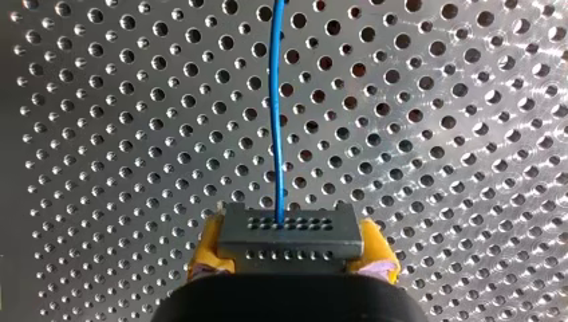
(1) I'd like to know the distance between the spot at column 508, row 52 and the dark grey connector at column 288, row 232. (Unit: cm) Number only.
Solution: 18.7
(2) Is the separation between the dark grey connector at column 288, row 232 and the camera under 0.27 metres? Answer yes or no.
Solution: Yes
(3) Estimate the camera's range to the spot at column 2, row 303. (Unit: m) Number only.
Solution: 0.349
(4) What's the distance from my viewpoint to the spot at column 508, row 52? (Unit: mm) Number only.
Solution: 227
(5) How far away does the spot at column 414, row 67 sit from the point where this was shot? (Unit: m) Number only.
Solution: 0.236
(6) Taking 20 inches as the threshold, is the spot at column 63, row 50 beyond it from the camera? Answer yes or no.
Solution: No
